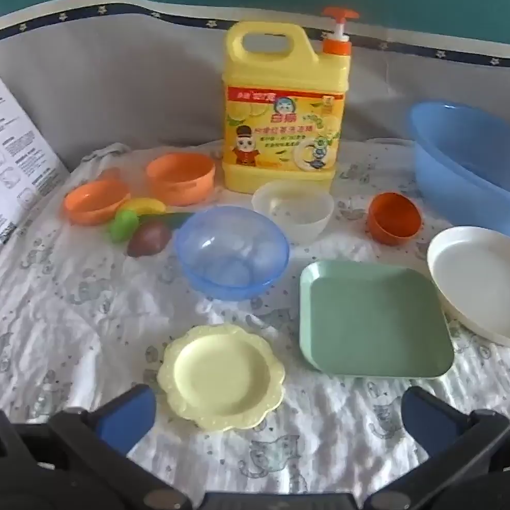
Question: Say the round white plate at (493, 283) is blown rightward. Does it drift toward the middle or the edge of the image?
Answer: the edge

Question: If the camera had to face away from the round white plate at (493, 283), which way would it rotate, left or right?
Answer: left

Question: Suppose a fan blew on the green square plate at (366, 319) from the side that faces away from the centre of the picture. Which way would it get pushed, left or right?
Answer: left

